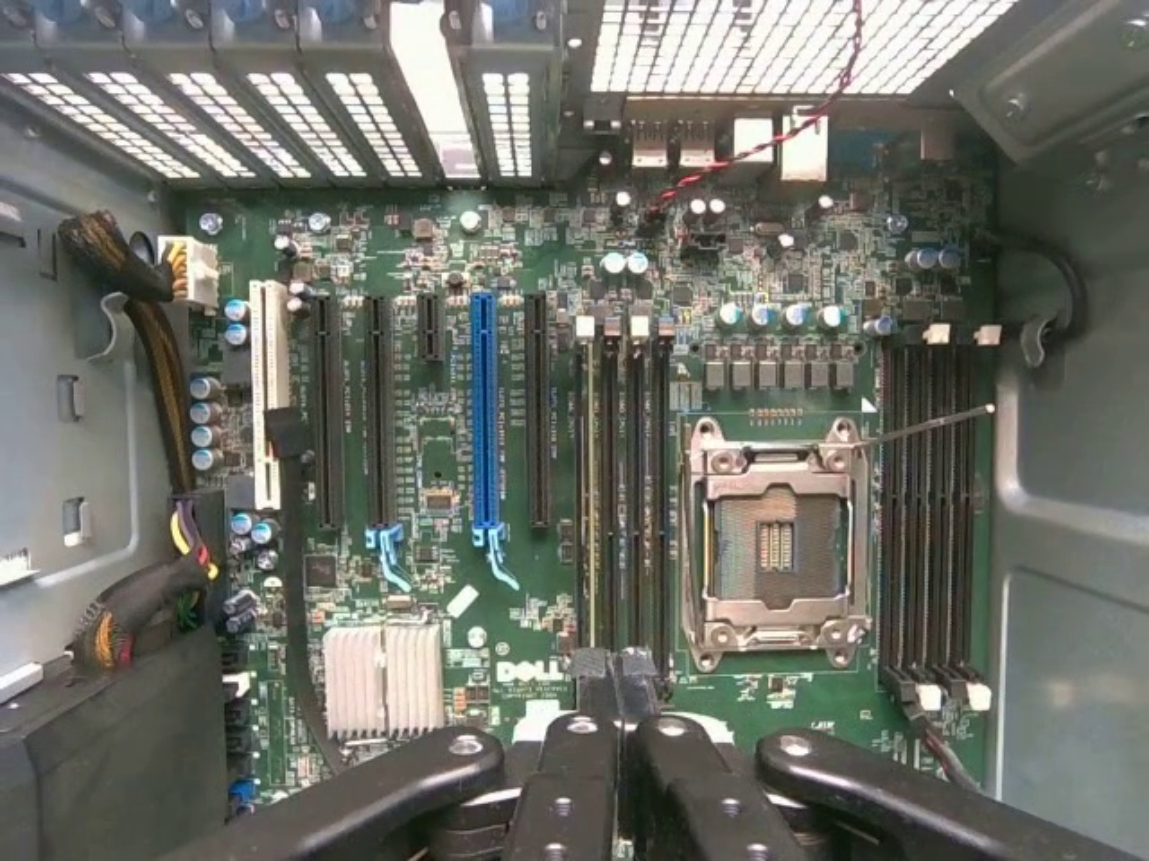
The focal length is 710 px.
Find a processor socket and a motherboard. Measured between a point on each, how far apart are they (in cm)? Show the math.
Processor socket: pixel (776, 512), depth: about 28.3 cm
Motherboard: pixel (675, 375), depth: about 28.2 cm
Difference across the image: about 6.8 cm
Depth difference = 28.3 - 28.2 = 0.1 cm
Straight-line distance = sqrt(difference across the image^2 + depth difference^2) = sqrt(6.8^2 + 0.1^2) = 6.8 cm
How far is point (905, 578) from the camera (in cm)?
28.8
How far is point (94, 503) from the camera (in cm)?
22.8
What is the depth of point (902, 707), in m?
0.283
